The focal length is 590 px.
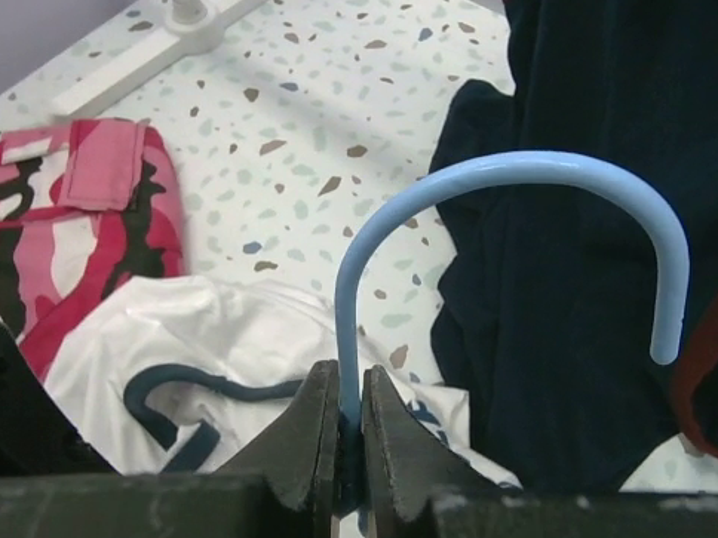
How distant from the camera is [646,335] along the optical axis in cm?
32.7

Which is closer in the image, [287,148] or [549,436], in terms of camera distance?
[549,436]

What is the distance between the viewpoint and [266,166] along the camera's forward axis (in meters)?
0.540

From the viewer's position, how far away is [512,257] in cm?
40.4

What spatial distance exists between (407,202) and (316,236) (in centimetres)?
40.5

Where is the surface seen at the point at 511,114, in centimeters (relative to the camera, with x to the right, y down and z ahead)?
(13.0, -13.1, 50.7)

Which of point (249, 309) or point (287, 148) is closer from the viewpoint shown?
point (249, 309)

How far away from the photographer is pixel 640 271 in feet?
1.079

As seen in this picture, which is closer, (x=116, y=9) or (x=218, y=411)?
(x=218, y=411)

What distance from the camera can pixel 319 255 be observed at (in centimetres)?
48.8

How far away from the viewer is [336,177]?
0.530 m

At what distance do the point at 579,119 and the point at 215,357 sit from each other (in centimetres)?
27.7

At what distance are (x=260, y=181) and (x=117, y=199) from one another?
0.402 feet

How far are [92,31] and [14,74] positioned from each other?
0.099 meters

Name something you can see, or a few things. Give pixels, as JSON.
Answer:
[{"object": "light blue wire hanger", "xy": [509, 169]}]

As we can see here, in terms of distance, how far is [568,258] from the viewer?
38.3 cm

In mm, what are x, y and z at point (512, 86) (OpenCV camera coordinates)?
(149, -177, 578)

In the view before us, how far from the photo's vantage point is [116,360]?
0.368 metres
